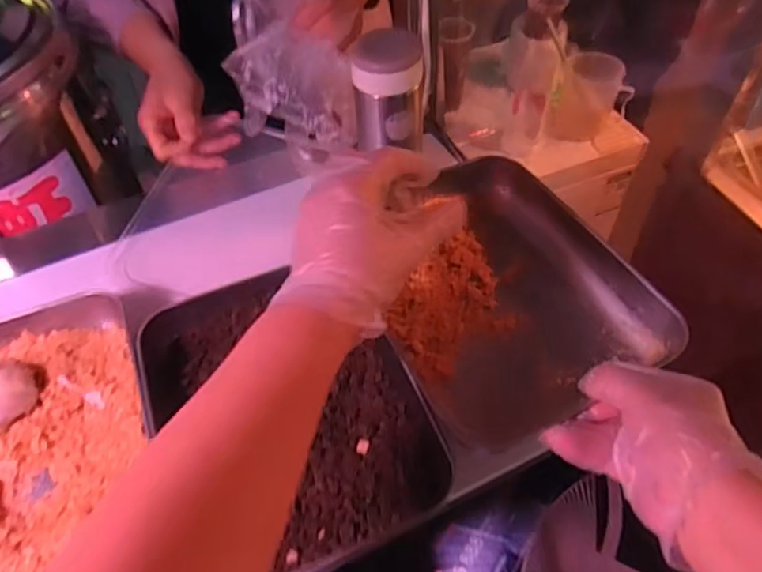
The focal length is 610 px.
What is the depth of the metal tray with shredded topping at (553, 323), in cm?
50.9
